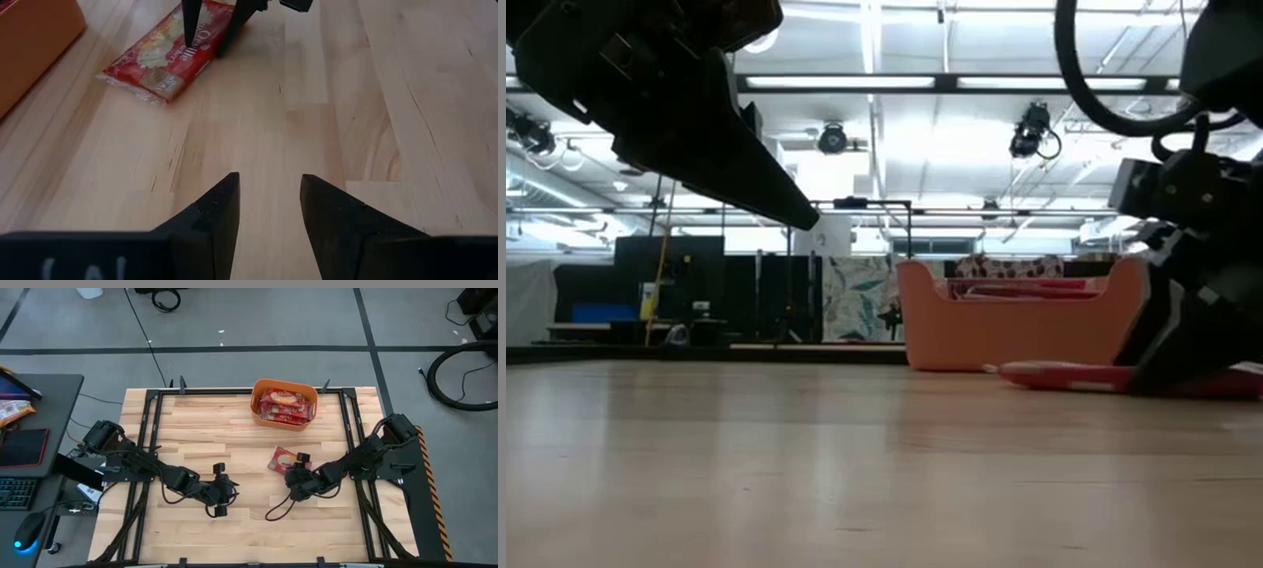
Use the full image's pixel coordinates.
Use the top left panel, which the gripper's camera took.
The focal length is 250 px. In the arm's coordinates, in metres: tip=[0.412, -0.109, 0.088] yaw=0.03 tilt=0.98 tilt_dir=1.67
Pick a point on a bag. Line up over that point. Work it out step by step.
Bag: at (168, 57)
Spot straight below the gripper: (277, 242)
Offset right in the image ≈ -0.111 m
Offset up in the image ≈ 0.194 m
Image right, in the arm's axes = (cos(yaw), sin(yaw)) = (cos(0.03), sin(0.03)) = (1.000, 0.030)
Image up, in the arm's axes = (-sin(yaw), cos(yaw)) = (-0.030, 1.000)
Move = offset right * image right + offset up * image up = -0.111 * (1.000, 0.030) + 0.194 * (-0.030, 1.000) = (-0.117, 0.191) m
Target = tip + move = (0.412, -0.109) + (-0.117, 0.191) = (0.295, 0.082) m
Distance to move = sqrt((-0.117)^2 + 0.191^2) = 0.224 m
Lined up to begin with (within 0.02 m)? 0.224 >= 0.02, so no
